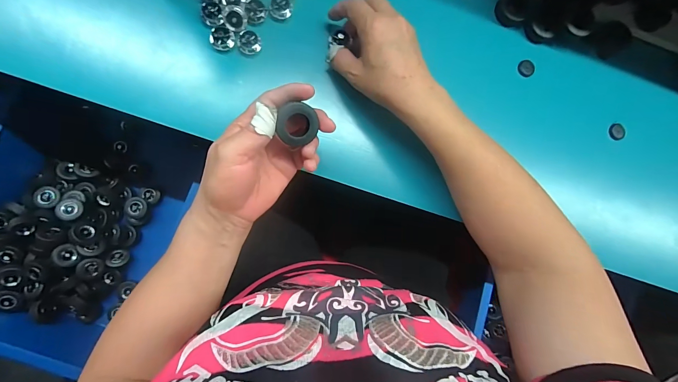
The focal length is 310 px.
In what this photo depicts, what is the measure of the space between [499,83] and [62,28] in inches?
20.59

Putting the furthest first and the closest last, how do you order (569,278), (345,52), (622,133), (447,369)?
(622,133) → (345,52) → (569,278) → (447,369)

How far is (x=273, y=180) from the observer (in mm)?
297

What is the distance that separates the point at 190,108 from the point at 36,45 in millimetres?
166

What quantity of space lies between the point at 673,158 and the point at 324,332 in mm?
518

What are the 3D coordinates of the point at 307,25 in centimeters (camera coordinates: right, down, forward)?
(-3.5, -18.8, 35.5)

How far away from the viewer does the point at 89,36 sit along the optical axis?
1.083 feet

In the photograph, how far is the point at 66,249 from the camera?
49.9cm

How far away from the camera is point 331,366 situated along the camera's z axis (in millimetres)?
222

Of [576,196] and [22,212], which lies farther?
[22,212]

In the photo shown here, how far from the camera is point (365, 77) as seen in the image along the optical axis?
0.308m

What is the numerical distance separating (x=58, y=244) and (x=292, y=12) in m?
0.503

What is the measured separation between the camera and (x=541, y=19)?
400 millimetres

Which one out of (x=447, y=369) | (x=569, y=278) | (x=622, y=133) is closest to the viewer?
(x=447, y=369)

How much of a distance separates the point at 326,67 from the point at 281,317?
268mm

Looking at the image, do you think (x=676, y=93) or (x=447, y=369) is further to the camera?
(x=676, y=93)

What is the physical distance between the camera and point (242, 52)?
341 mm

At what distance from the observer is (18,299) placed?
1.663 feet

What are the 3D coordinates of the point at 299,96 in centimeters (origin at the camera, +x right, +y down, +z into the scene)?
(-3.2, -7.8, 25.8)

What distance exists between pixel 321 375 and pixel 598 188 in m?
0.422

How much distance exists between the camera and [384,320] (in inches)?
10.65

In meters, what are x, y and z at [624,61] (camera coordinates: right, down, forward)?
(0.381, -0.173, 0.417)

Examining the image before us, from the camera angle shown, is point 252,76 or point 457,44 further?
point 457,44
